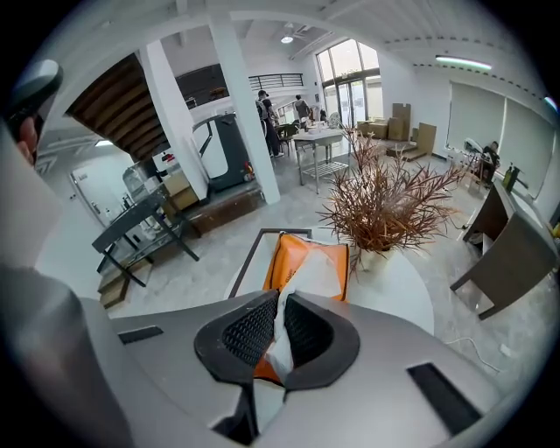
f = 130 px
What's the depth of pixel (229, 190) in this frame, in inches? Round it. About 74 in.
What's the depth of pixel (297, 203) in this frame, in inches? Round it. About 69 in.
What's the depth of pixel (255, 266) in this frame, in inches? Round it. About 11 in.
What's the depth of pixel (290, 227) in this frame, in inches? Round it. About 58 in.
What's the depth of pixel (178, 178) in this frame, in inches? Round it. About 56 in.
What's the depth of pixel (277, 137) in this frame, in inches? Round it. About 105 in.
